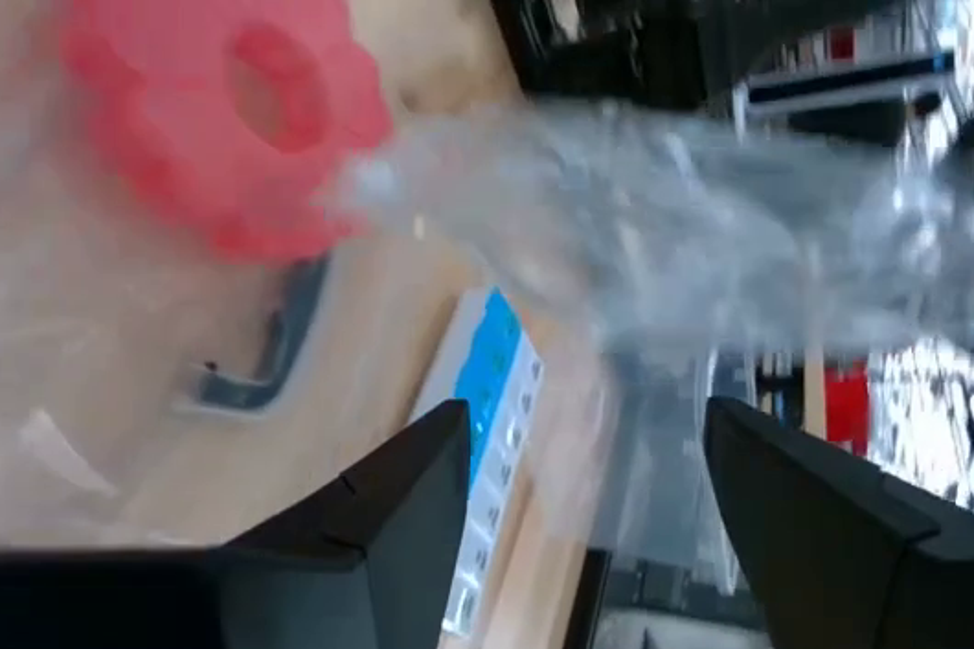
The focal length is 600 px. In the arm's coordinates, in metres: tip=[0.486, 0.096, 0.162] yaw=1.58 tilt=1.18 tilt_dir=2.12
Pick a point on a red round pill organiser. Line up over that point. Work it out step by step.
Red round pill organiser: at (225, 181)
Going straight down, the gripper lands at: (62, 418)
Offset right in the image ≈ 0.025 m
Offset up in the image ≈ 0.081 m
Image right, in the arm's axes = (cos(yaw), sin(yaw)) = (cos(1.58), sin(1.58)) = (-0.009, 1.000)
Image up, in the arm's axes = (-sin(yaw), cos(yaw)) = (-1.000, -0.009)
Move = offset right × image right + offset up × image up = 0.025 × (-0.009, 1.000) + 0.081 × (-1.000, -0.009) = (-0.081, 0.024) m
New position = tip + move = (0.486, 0.096) + (-0.081, 0.024) = (0.405, 0.120) m
Distance to move = √((-0.081)² + 0.024²) = 0.084 m
Lined up before moving (within 0.02 m)? 0.084 ≥ 0.02, so no
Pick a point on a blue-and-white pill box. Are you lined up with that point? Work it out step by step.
Blue-and-white pill box: at (486, 370)
Going straight down, the gripper lands at: (62, 418)
Offset right in the image ≈ 0.210 m
Offset up in the image ≈ 0.027 m
Image right, in the arm's axes = (cos(yaw), sin(yaw)) = (cos(1.58), sin(1.58)) = (-0.009, 1.000)
Image up, in the arm's axes = (-sin(yaw), cos(yaw)) = (-1.000, -0.009)
Move = offset right × image right + offset up × image up = 0.210 × (-0.009, 1.000) + 0.027 × (-1.000, -0.009) = (-0.029, 0.210) m
New position = tip + move = (0.486, 0.096) + (-0.029, 0.210) = (0.457, 0.306) m
Distance to move = √((-0.029)² + 0.210²) = 0.212 m
Lined up (within 0.02 m)? 0.212 ≥ 0.02, so no
